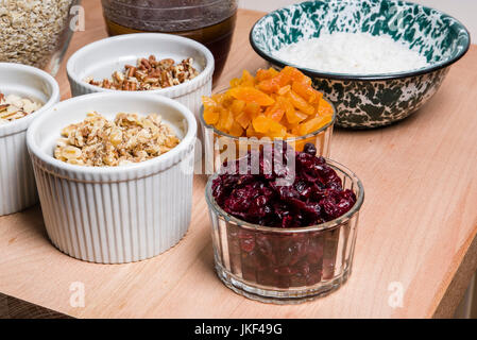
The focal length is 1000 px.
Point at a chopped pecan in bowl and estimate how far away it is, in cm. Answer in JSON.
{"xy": [149, 75], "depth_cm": 62.3}
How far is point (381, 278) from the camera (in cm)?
53.3
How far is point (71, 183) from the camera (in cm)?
52.0
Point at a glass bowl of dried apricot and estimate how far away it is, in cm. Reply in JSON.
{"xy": [265, 116], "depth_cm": 57.0}
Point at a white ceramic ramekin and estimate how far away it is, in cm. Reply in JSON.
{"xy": [114, 192], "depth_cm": 52.3}
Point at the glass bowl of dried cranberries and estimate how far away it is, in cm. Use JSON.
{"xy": [284, 223], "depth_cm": 50.3}
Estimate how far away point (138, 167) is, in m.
0.520
